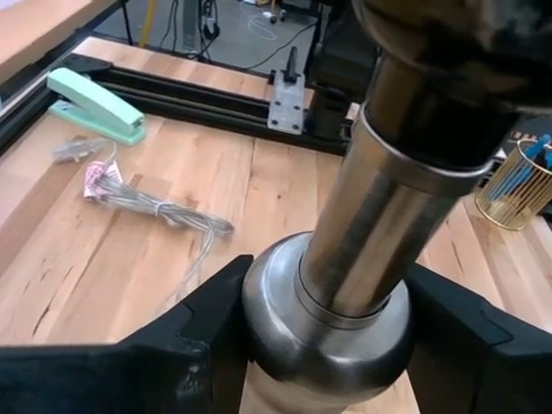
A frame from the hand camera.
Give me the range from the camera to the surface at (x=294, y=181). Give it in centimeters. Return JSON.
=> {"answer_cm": 50}
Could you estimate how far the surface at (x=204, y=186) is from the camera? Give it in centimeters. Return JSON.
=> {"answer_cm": 46}
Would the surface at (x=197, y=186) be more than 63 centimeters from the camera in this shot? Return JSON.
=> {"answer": false}
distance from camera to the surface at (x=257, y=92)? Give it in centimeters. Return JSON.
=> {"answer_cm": 65}
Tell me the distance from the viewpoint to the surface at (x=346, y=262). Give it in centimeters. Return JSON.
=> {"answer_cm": 7}
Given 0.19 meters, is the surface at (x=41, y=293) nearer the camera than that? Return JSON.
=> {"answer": false}
